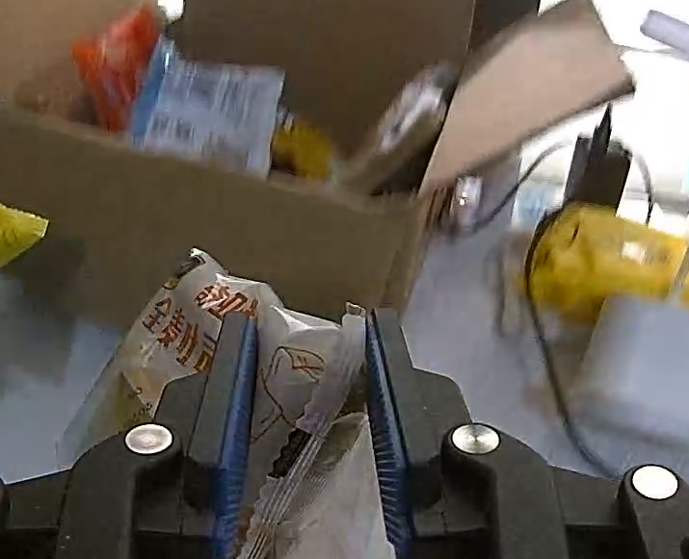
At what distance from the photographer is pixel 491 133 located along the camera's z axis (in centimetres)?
28.1

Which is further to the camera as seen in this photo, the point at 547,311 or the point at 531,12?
the point at 531,12

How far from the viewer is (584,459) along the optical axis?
315 mm

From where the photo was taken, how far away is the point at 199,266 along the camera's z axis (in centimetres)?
17.2

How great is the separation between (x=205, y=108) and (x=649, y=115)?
198.4cm

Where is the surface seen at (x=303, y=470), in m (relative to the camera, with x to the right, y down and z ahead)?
(-0.008, 0.041, 0.122)

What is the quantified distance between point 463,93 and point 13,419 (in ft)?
1.135

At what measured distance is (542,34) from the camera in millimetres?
352

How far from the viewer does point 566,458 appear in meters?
0.317

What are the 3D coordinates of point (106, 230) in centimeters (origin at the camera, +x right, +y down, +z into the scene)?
(-14.0, -2.6, 33.1)

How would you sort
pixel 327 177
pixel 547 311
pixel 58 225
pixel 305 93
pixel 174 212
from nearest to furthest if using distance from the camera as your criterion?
pixel 174 212 → pixel 58 225 → pixel 547 311 → pixel 327 177 → pixel 305 93

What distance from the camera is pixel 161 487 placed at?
3.01 inches

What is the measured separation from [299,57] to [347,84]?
0.158 feet

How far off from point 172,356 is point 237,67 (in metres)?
0.395

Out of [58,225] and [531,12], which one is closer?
[58,225]

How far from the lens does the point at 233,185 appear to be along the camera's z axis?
288mm

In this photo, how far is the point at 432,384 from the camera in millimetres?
97
